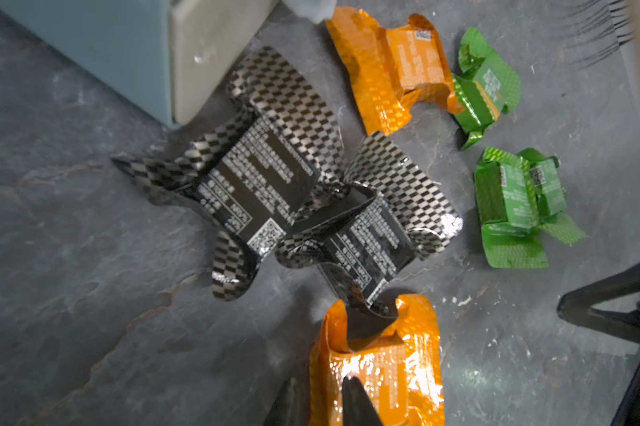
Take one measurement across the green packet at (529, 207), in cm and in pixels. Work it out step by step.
Physical size ≈ 8.5 cm
Opposite edges: (522, 151), (538, 267)
Apparent size = √((538 - 522)² + (267 - 151)²) = 117 px
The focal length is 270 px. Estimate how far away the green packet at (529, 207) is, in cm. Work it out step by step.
Distance = focal length · physical size / apparent size = 270 · 8.5 / 117 = 19.6 cm
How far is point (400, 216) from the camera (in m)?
0.136
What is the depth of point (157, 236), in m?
0.095
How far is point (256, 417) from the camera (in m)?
0.103
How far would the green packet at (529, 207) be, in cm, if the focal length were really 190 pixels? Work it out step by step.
Distance = focal length · physical size / apparent size = 190 · 8.5 / 117 = 13.8 cm
